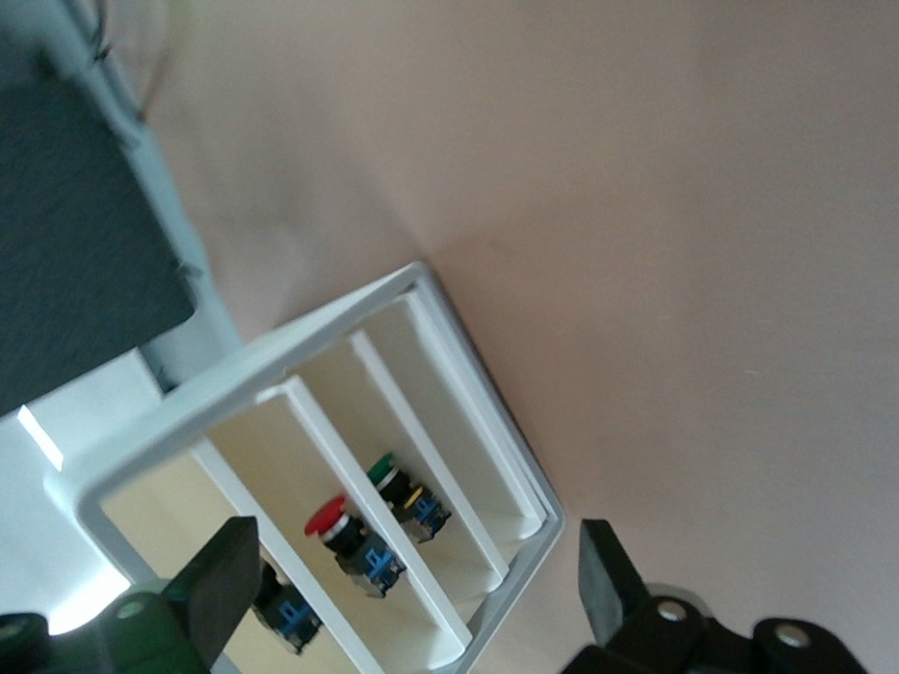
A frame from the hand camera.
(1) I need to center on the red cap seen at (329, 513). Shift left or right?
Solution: Left
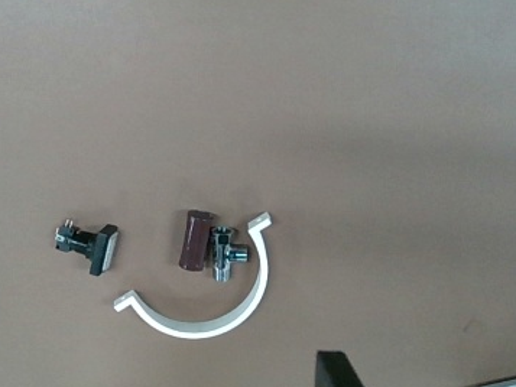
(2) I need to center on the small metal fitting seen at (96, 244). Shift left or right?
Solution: Left
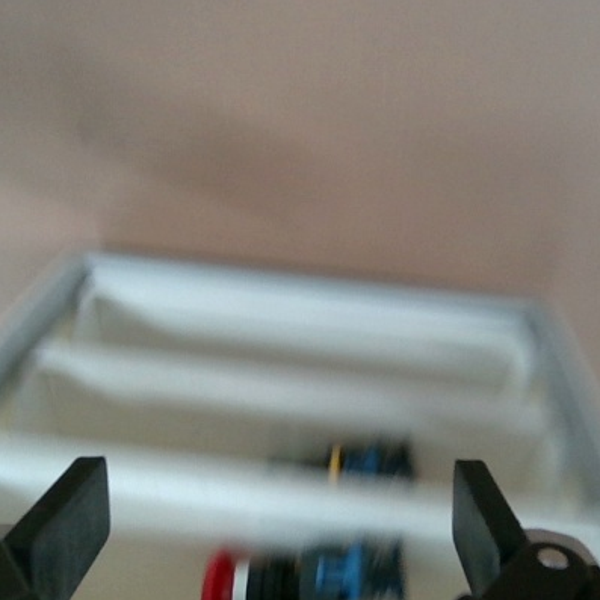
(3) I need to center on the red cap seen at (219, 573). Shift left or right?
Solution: Left
